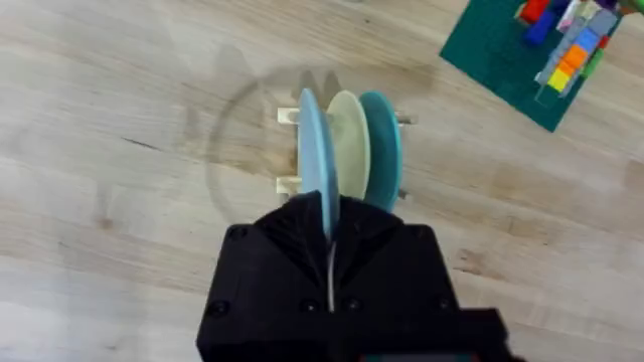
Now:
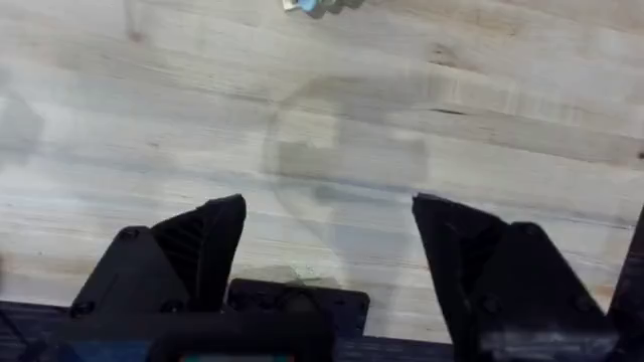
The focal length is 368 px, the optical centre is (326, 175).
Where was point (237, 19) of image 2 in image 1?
[237, 211]
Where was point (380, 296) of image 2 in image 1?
out of view
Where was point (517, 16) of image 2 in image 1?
[553, 225]
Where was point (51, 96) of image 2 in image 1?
out of view
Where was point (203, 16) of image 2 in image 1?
[195, 205]
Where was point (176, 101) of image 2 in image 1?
[148, 299]
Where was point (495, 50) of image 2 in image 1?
[525, 259]
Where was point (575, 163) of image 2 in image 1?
out of view
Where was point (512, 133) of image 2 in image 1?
[533, 345]
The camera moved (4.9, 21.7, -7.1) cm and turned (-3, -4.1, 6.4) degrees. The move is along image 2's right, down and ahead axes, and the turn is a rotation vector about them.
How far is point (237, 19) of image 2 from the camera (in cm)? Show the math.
Match in image 1: (237, 211)
Lens distortion: small
Without the rotation = (237, 211) rotated by (3, 4.1, -6.4) degrees = (268, 199)
Shift in y = 199 - 19 = 180 px
Pixels from centre = 199 - 175 = 24 px
Depth = (focal length * move down - pixels from centre * move ahead) / shift = (368 * 21.7 - 24 * (-7.1)) / 180 = (7985.6 - (-170.4)) / 180 = 8156 / 180 = 45.3 cm
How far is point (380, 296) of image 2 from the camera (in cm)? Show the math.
Match in image 1: out of view, so can't triangulate
Depth ~ 54.4 cm
